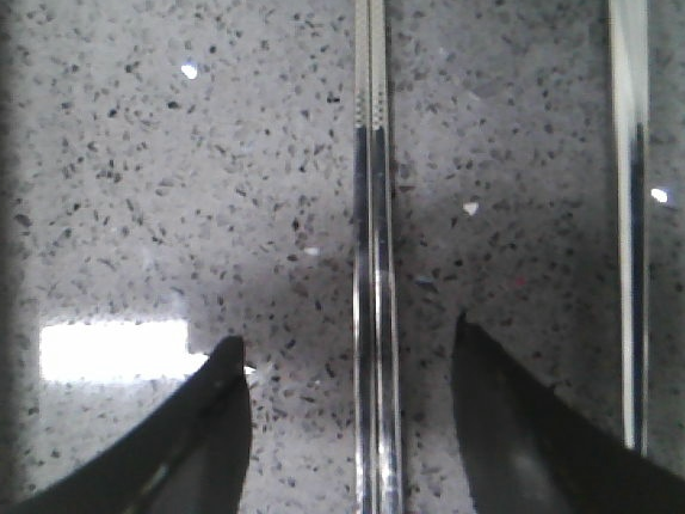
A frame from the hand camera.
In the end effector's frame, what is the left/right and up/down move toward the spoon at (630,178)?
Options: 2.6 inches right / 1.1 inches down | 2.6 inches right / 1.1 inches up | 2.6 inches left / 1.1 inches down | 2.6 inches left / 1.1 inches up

2.6 inches right / 1.1 inches up

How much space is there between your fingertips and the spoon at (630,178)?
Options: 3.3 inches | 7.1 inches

3.3 inches

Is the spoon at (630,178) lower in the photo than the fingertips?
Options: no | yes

no

